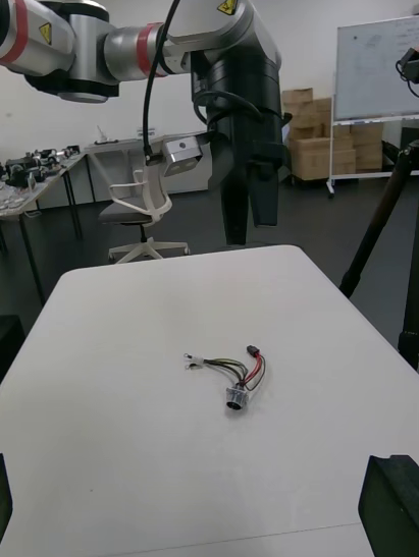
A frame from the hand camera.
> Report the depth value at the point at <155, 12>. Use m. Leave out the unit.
4.02
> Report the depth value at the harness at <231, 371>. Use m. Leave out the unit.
0.70
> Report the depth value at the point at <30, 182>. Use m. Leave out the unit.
2.58
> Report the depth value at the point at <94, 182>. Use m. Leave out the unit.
4.52
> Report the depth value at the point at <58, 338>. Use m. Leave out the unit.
0.85
